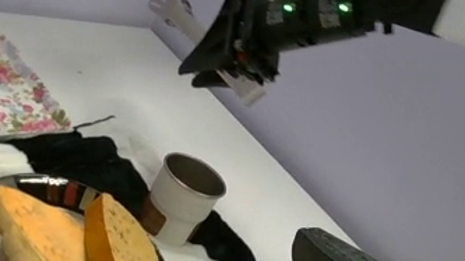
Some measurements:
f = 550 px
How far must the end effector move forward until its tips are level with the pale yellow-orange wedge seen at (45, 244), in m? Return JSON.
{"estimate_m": 0.162}
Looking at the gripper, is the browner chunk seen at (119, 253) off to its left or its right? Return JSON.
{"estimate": "left"}
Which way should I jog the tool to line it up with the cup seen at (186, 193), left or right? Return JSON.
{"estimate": "right"}
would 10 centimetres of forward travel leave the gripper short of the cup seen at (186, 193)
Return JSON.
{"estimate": true}
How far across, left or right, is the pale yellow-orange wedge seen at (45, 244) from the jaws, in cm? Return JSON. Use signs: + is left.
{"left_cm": 8.3}
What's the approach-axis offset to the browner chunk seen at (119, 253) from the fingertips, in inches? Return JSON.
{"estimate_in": 6.6}
